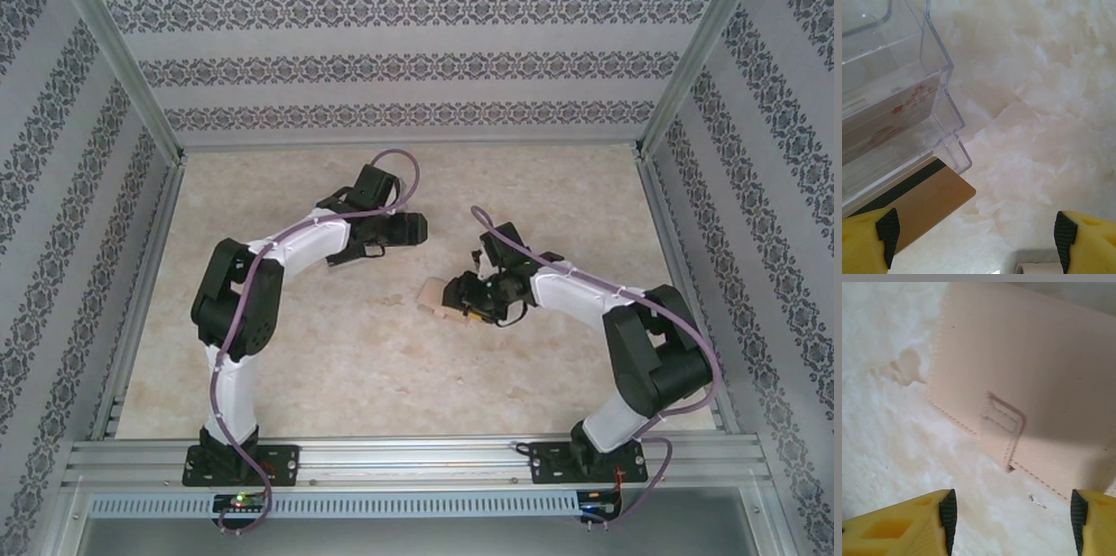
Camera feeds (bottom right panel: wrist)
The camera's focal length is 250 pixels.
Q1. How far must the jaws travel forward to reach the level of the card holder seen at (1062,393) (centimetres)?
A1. 2.9 centimetres

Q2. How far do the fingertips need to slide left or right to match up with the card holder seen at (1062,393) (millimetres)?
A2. 21 millimetres right

